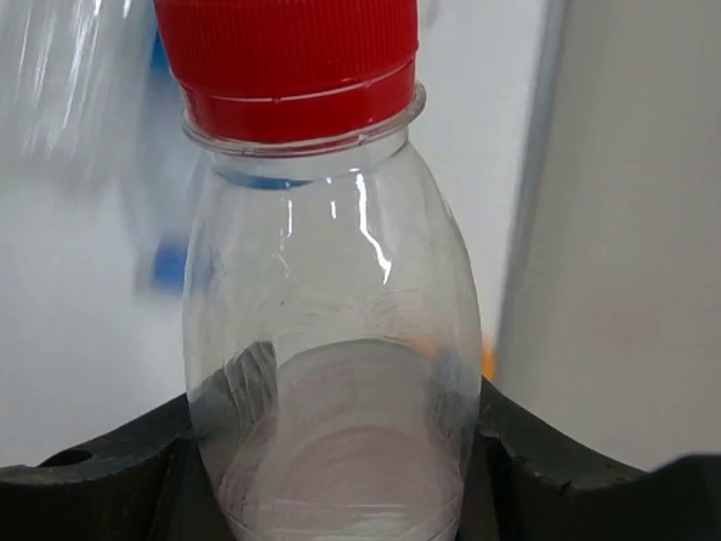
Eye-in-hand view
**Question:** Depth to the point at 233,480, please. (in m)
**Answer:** 0.087 metres

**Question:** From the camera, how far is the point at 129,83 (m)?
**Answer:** 0.315 metres

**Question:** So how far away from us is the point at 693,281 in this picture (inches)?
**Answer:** 19.4 inches

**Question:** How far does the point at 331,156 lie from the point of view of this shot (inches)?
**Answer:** 2.9 inches

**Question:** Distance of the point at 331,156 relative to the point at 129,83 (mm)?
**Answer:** 286 millimetres

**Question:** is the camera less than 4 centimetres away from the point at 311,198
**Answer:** nope

